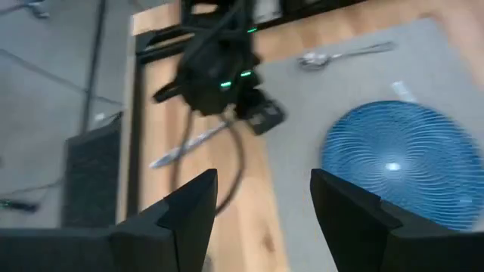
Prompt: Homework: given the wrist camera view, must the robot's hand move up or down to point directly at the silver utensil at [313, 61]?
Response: up

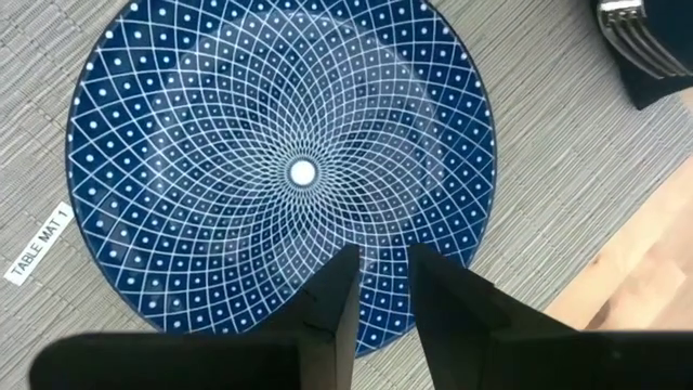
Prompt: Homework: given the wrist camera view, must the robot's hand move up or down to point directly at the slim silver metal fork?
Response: up

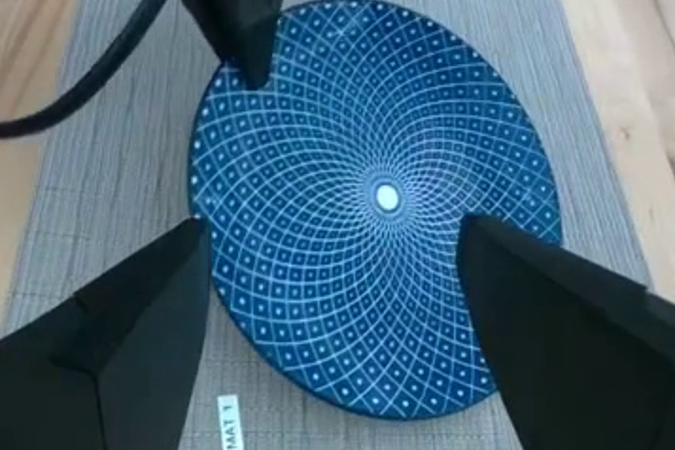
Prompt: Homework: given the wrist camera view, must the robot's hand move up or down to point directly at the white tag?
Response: down

